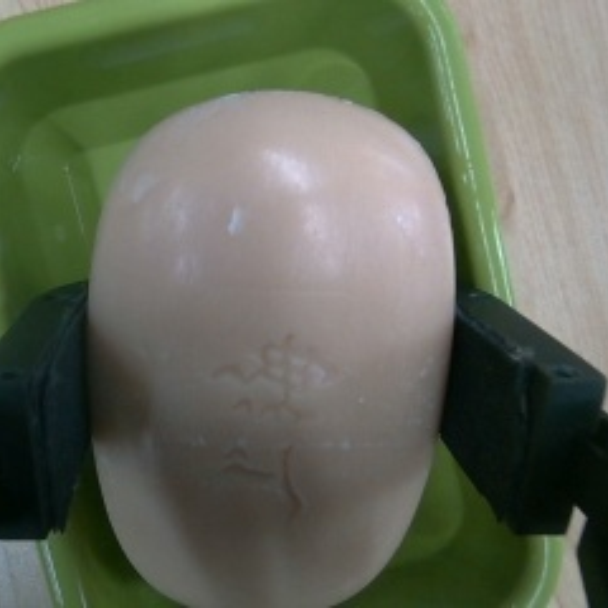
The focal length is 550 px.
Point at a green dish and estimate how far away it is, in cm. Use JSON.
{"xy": [67, 77], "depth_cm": 10.0}
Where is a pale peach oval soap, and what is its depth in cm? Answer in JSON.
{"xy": [272, 279], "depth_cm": 7.2}
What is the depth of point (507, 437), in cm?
7.3
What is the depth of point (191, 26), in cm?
9.6
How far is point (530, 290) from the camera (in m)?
0.131
